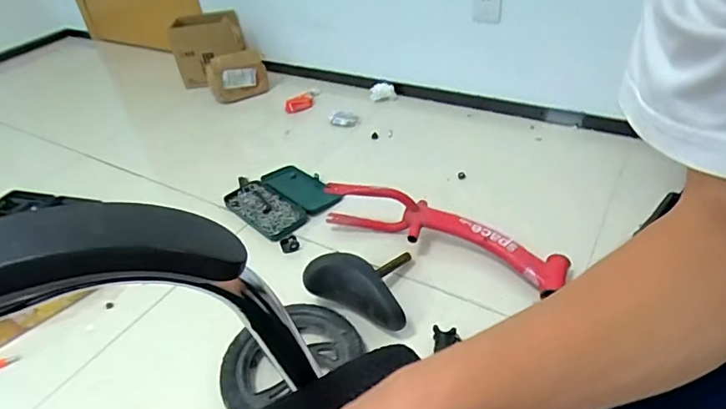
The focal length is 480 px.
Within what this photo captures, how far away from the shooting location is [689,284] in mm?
252

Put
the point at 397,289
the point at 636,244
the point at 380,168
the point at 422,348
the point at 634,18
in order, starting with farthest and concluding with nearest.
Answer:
the point at 634,18
the point at 380,168
the point at 397,289
the point at 422,348
the point at 636,244

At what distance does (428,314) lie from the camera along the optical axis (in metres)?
1.00

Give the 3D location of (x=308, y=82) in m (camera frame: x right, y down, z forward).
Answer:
(-0.207, -0.462, 1.800)

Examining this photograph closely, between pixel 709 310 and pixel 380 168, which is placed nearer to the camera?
pixel 709 310

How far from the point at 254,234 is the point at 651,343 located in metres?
1.05

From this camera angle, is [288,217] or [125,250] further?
[288,217]

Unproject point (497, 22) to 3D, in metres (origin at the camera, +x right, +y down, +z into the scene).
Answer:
(0.405, -0.548, 1.432)

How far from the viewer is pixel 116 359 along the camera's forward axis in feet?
3.04

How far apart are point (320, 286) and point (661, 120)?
2.545 ft

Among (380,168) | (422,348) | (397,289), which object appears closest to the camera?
(422,348)

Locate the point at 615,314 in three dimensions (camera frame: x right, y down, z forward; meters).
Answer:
(0.133, 0.058, 0.250)

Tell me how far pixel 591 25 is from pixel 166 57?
1878 mm

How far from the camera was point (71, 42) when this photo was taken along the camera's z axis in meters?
2.27

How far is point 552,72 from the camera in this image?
1.53 metres

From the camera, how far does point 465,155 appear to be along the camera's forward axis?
1.52 m

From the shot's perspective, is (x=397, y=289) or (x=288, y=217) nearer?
(x=397, y=289)

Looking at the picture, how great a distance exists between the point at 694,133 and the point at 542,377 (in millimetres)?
154

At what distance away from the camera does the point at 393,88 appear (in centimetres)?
170.1

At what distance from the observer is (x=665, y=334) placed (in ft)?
0.81

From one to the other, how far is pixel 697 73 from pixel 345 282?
767 millimetres

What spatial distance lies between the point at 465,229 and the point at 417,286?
6.66 inches

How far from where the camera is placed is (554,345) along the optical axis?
245mm
